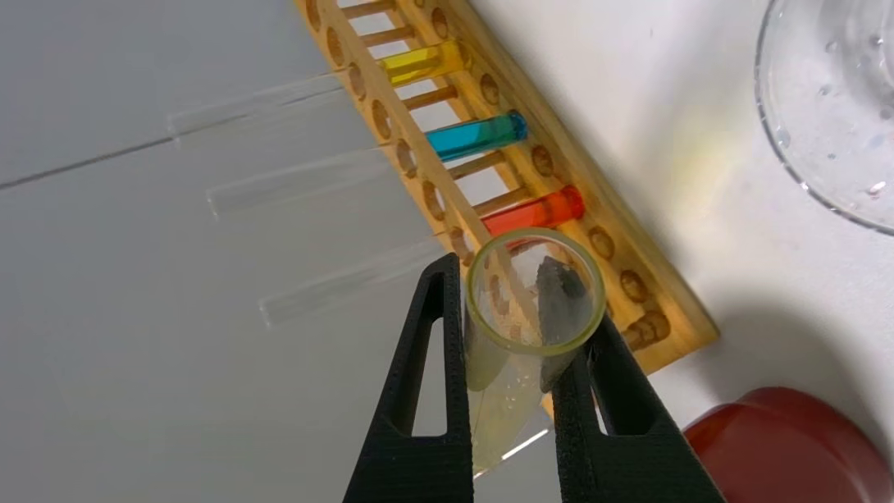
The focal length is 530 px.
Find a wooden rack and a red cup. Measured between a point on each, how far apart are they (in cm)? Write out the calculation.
Wooden rack: at (658, 314), depth ≈ 27.2 cm
Red cup: at (800, 473), depth ≈ 20.1 cm
Offset across the image ≈ 6.4 cm
Depth offset = 27.2 - 20.1 = 7.1 cm
Distance = √(offset across the image² + depth offset²) = √(6.4² + 7.1²) = 9.6 cm
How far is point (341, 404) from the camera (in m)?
0.43
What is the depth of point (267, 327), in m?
0.44
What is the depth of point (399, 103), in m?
0.28
